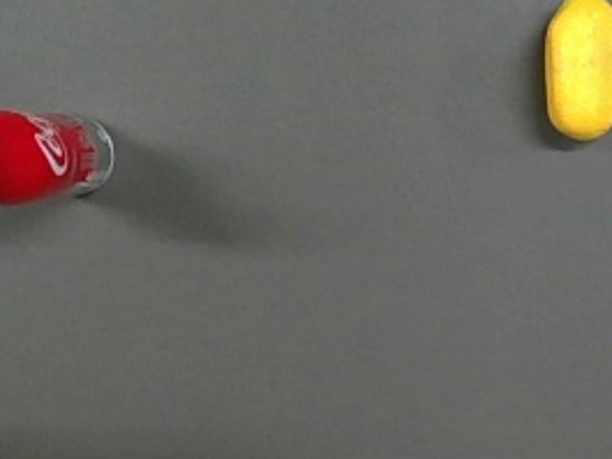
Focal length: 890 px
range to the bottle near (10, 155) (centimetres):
48
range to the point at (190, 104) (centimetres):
59
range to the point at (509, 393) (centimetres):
59
